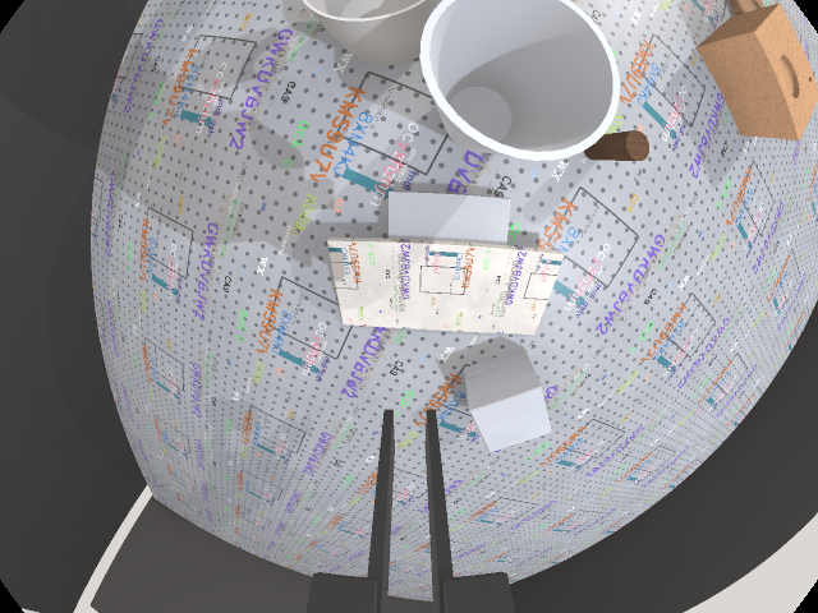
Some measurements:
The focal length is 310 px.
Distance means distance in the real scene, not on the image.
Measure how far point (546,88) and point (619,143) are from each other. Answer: Approx. 5.6 cm
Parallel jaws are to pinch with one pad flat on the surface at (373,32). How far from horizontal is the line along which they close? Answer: Approx. 0°
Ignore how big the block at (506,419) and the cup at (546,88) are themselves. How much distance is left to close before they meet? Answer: Approx. 15.0 cm
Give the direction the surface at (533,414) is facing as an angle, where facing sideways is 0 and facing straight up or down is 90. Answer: Approx. 90°
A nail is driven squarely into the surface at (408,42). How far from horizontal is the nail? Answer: Approx. 2°
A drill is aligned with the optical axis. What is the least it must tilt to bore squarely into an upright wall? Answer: Approx. 65°
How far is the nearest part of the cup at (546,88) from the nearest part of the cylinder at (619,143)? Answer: Approx. 4.8 cm
